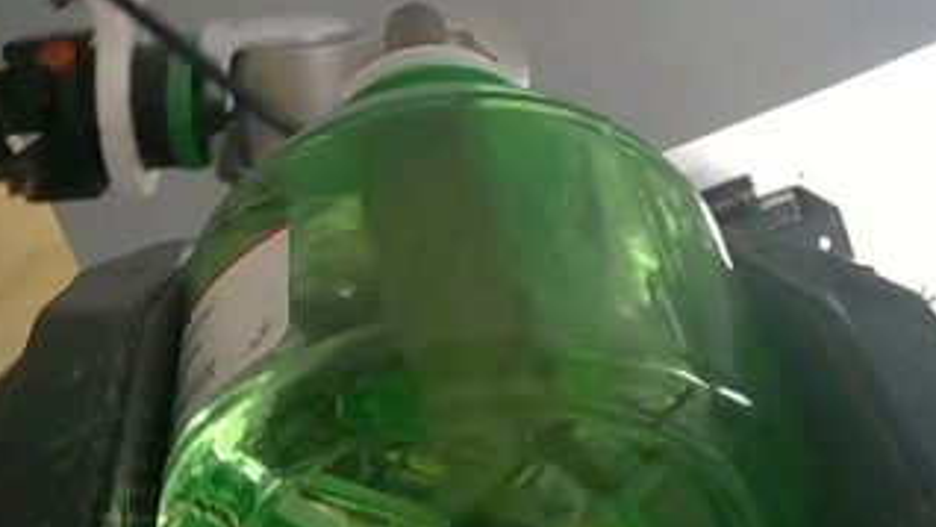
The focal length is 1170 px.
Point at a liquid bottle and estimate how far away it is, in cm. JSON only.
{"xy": [484, 493], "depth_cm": 7.3}
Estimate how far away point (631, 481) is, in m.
0.07
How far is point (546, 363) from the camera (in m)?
0.07
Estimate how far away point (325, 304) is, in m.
0.07
